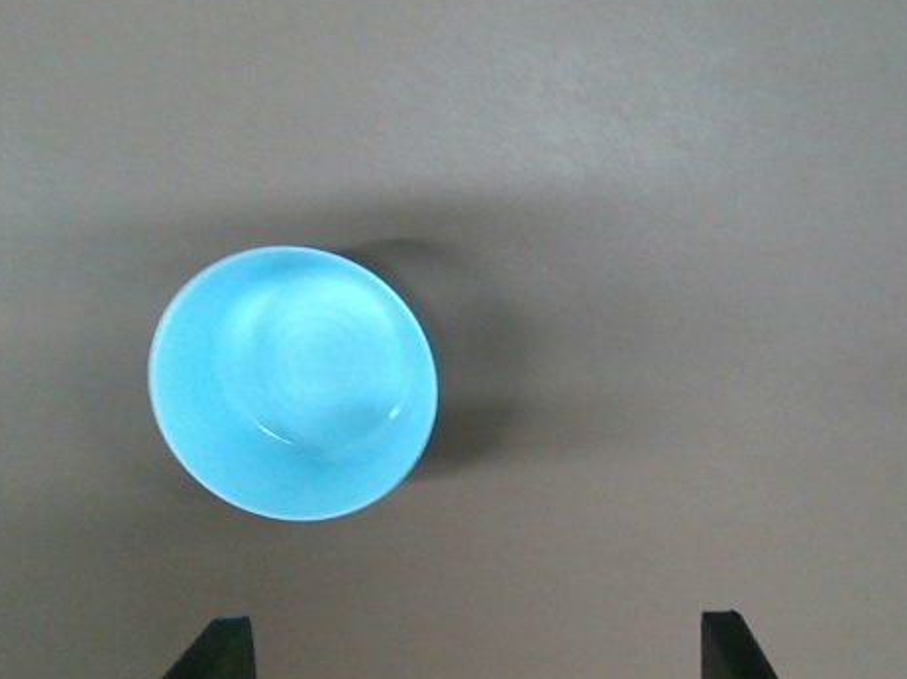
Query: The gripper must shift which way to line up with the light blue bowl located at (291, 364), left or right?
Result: left
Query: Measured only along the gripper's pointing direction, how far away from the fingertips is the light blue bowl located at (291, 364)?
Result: 206 mm
